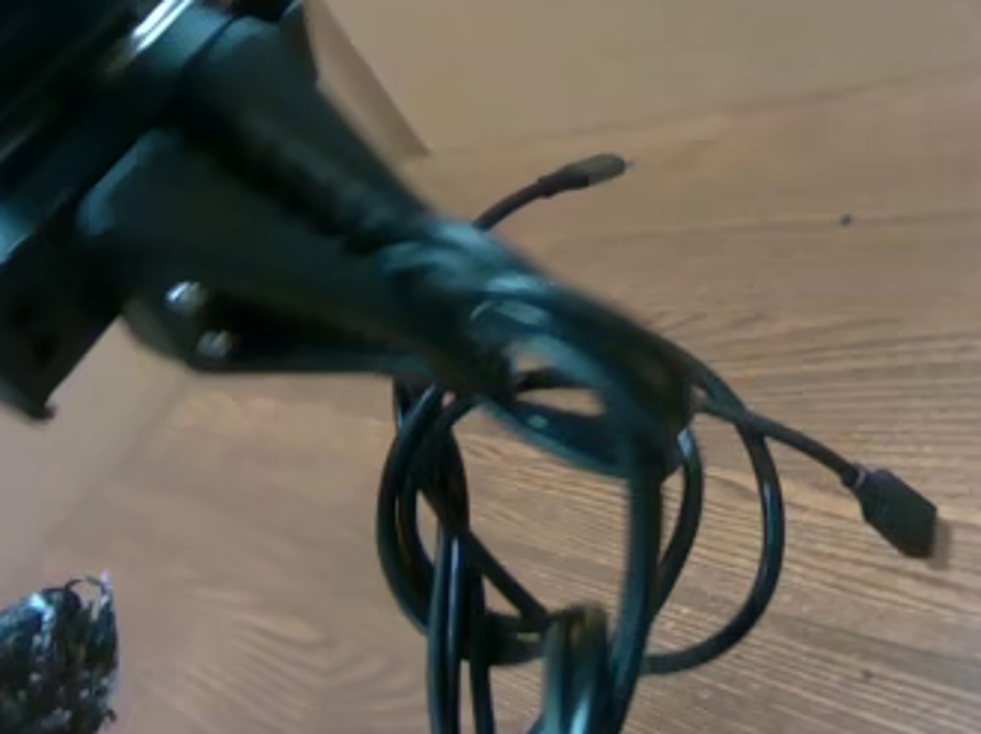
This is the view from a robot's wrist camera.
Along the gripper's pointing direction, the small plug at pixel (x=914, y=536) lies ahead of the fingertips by 284 mm.
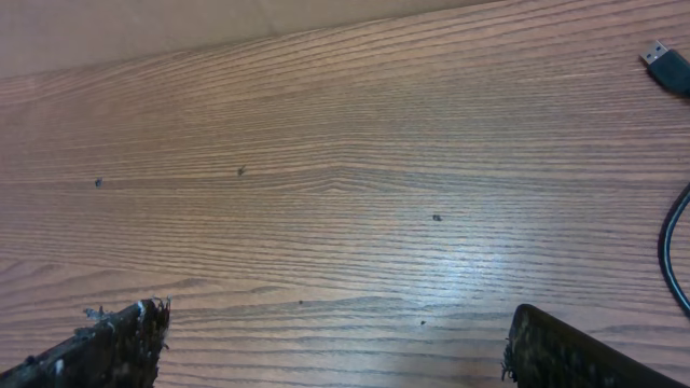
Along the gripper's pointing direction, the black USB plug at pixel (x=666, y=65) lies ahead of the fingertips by 184 mm.
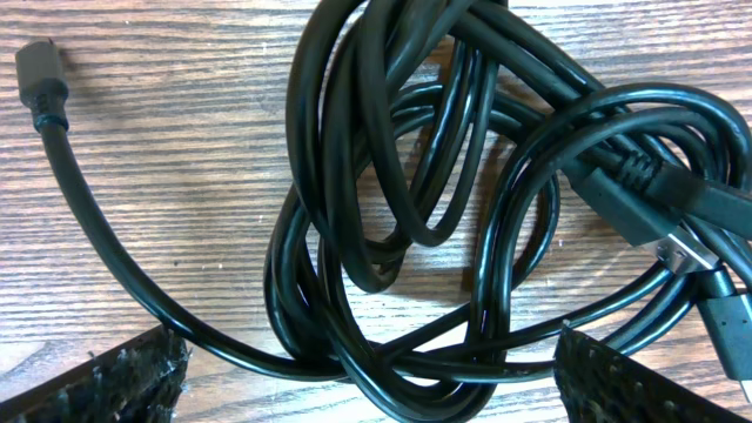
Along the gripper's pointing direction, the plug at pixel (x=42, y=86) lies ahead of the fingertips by 36 mm.
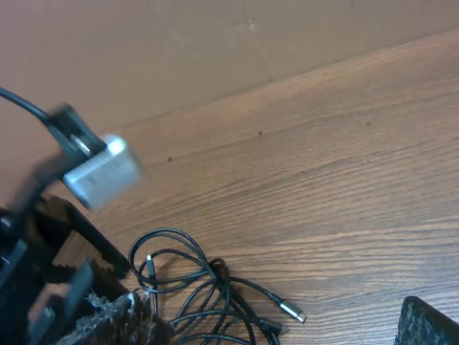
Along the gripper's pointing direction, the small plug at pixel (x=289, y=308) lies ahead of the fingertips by 199 mm.
